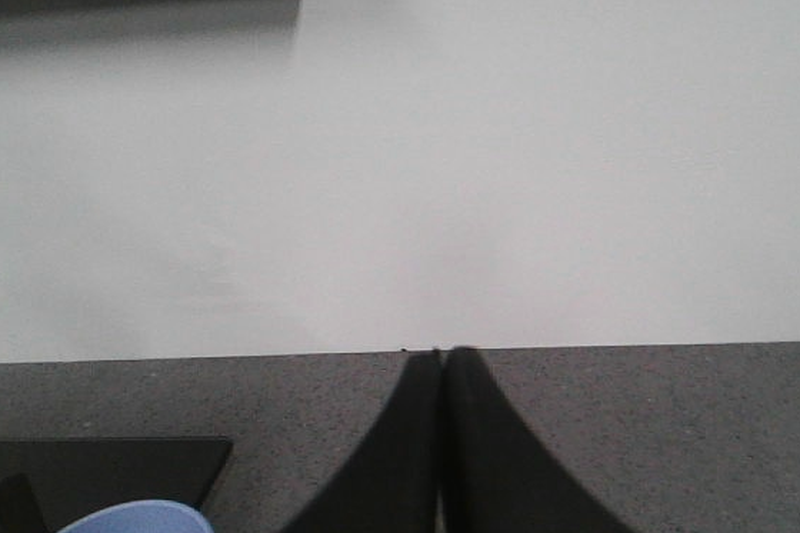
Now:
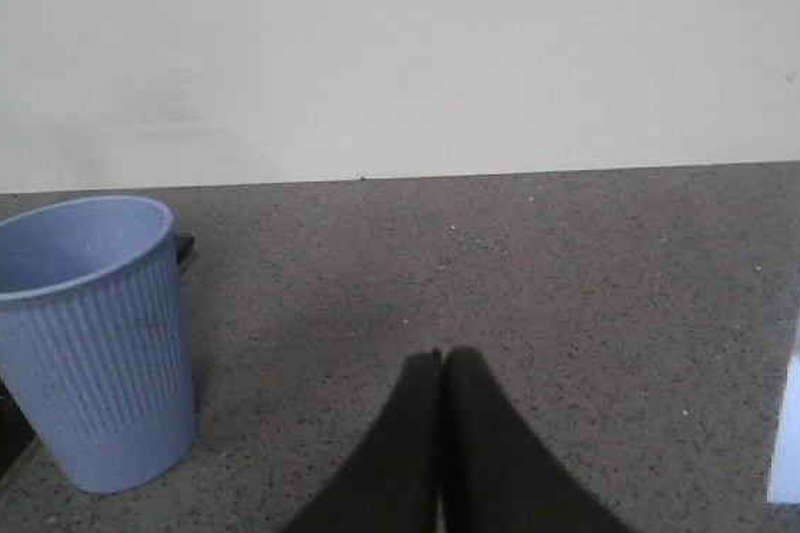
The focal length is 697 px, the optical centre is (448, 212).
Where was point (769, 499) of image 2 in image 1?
out of view
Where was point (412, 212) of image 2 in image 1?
hidden
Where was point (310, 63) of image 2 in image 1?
[350, 241]
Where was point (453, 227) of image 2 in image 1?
hidden
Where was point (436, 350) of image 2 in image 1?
on the gripper
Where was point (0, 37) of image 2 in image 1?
[41, 219]
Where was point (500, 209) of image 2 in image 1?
[550, 402]
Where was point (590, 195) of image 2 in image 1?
[644, 383]
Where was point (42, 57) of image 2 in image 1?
[82, 238]
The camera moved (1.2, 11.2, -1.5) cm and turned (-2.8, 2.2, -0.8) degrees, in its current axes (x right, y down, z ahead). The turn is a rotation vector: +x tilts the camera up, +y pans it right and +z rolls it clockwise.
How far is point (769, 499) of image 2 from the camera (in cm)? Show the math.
Same point in image 1: out of view, so can't triangulate
Depth by eye ≈ 27.1 cm
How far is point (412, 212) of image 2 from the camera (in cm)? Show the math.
Same point in image 1: hidden, so can't triangulate
Depth by eye ≈ 52.2 cm
